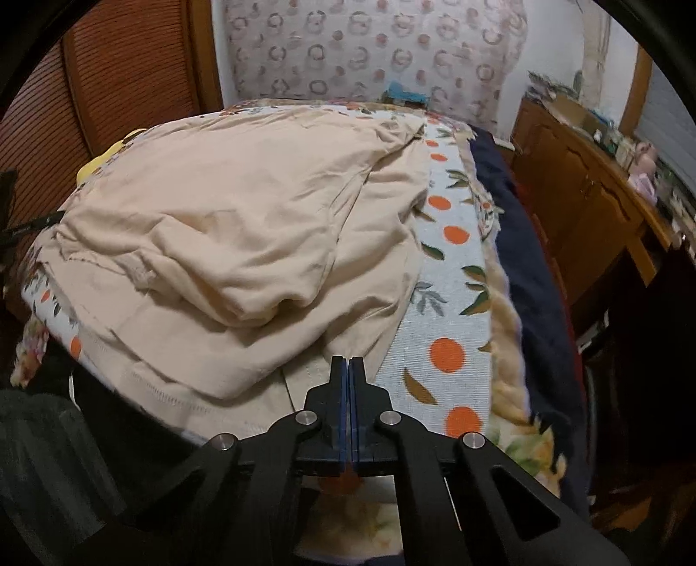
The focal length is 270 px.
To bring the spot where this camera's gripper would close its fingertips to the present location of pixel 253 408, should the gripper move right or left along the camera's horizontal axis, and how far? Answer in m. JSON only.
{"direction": "left", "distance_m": 0.052}

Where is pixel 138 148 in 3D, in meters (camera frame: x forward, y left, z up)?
(0.338, 0.395, 0.285)

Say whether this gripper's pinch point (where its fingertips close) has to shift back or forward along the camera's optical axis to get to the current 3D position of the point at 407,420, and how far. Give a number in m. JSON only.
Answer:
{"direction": "back", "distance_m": 0.053}

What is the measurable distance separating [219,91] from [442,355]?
251.9cm

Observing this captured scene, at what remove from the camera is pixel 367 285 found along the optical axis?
17.6 cm

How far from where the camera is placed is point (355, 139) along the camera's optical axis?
0.989ft

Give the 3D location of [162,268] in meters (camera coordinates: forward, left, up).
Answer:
(0.163, 0.134, 0.022)

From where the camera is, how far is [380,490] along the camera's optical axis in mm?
115

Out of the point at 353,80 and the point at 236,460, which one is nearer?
the point at 236,460

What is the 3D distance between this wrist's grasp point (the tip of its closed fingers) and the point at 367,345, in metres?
0.028

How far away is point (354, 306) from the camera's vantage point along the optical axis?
166mm

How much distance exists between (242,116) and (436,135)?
0.320 metres

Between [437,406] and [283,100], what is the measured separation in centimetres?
168.7

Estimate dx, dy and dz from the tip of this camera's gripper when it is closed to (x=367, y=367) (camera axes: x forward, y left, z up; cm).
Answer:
(1.9, -1.1, -0.2)

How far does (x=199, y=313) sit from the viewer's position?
0.526 ft

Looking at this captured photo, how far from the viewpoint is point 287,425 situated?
74 millimetres

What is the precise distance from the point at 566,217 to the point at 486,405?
1.398 meters

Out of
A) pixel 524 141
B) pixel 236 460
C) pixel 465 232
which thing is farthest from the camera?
pixel 524 141

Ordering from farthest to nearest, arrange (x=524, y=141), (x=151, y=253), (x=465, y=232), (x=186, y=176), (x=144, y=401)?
(x=524, y=141) → (x=186, y=176) → (x=465, y=232) → (x=151, y=253) → (x=144, y=401)

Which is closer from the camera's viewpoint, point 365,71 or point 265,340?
point 265,340

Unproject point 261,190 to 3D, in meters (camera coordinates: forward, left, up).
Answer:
(0.223, 0.077, 0.099)

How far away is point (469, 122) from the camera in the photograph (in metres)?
1.575

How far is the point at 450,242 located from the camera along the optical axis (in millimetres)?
203

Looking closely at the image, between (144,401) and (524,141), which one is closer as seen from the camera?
(144,401)

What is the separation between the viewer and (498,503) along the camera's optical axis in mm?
42

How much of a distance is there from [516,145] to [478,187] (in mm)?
1450

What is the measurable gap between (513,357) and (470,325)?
40.7 cm
